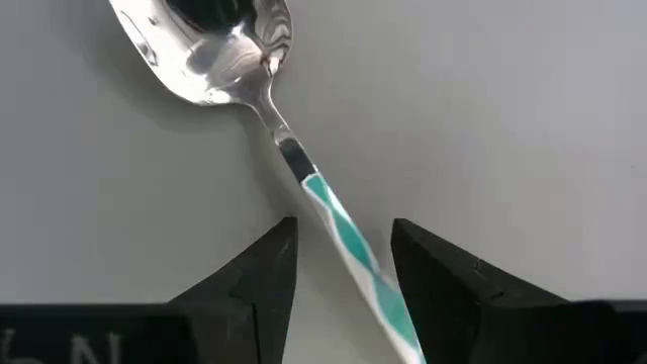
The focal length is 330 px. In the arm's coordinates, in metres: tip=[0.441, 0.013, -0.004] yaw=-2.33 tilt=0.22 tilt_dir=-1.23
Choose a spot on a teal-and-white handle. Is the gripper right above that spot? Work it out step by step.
Teal-and-white handle: at (334, 216)
Going straight down, the gripper lands at: (353, 235)
Error right in the picture ≈ -0.007 m
Error up in the picture ≈ 0.009 m
Picture right, in the arm's axes = (cos(yaw), sin(yaw)) = (cos(-2.33), sin(-2.33)) = (-0.688, -0.725)
Picture up, in the arm's axes = (-sin(yaw), cos(yaw)) = (0.725, -0.688)
Move = error right * picture right + error up * picture up = -0.007 * (-0.688, -0.725) + 0.009 * (0.725, -0.688) = (0.011, -0.001) m
Goal = tip + move = (0.441, 0.013) + (0.011, -0.001) = (0.452, 0.012) m
Length of the move = sqrt(0.011^2 + (-0.001)^2) = 0.011 m
Lined up (within 0.02 m)? 0.011 < 0.02, so yes
